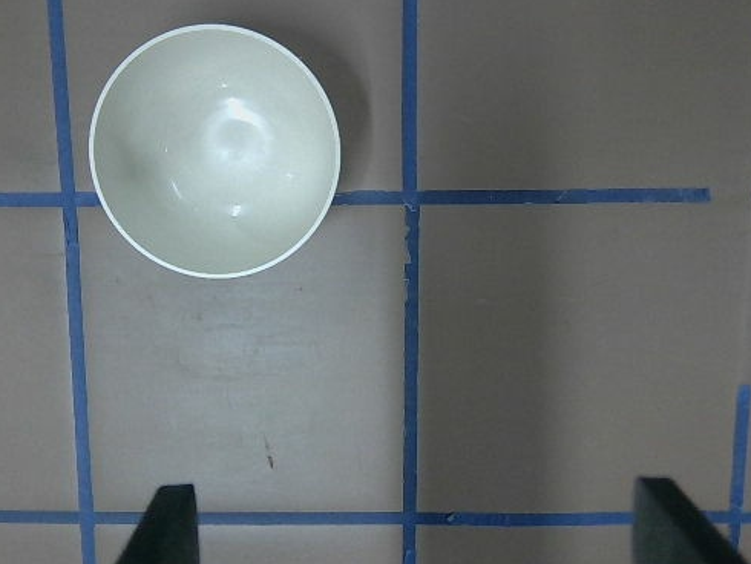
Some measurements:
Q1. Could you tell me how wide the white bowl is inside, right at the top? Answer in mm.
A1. 142mm

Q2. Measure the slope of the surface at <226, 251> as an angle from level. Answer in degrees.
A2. 76°

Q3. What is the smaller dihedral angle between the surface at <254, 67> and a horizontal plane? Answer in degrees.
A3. 62°

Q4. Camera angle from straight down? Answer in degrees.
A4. 12°

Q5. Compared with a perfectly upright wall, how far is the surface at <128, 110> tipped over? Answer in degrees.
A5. 19°

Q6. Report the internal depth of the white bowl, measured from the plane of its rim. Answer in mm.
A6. 68mm

